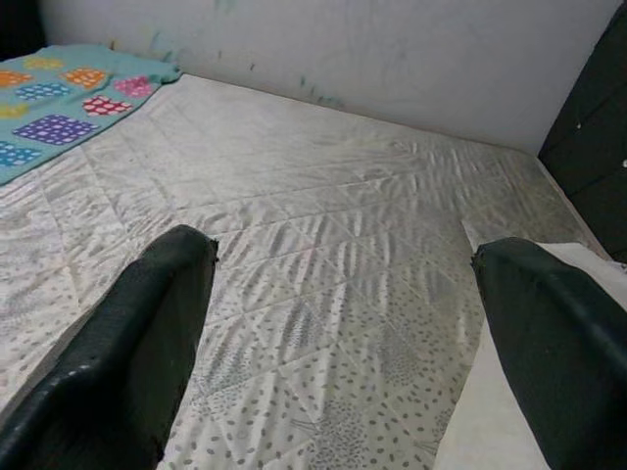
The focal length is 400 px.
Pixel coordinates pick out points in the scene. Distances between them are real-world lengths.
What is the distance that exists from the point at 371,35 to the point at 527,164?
63.9cm

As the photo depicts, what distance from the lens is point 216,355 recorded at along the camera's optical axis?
524 mm

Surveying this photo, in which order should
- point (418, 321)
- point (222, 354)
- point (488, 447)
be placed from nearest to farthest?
point (488, 447) < point (222, 354) < point (418, 321)

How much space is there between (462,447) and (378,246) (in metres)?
0.424

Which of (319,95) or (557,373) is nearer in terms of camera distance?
(557,373)

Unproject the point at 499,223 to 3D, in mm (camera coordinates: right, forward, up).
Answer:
(442, 936, 21)

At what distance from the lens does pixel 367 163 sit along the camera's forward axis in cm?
107.9

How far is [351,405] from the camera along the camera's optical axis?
500 millimetres

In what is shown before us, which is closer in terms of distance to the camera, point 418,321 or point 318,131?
point 418,321

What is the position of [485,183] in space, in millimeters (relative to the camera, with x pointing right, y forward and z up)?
(481, 1098, 135)

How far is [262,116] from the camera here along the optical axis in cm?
122.2

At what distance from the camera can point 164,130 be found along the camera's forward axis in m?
1.033

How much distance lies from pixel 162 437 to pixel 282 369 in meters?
0.474

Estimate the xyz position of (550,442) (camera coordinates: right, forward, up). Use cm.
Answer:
(4.4, 7.4, -3.9)

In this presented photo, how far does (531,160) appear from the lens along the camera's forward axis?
1.287m

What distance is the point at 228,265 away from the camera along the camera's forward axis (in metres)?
0.664

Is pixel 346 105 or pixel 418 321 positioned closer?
pixel 418 321

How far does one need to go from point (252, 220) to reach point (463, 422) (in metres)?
0.499

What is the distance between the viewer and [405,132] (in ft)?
4.295

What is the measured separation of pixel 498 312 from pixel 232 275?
0.584 metres

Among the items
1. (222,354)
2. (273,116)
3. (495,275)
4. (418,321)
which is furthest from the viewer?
(273,116)

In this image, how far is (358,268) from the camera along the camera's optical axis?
71.7cm

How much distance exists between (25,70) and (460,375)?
1.390m
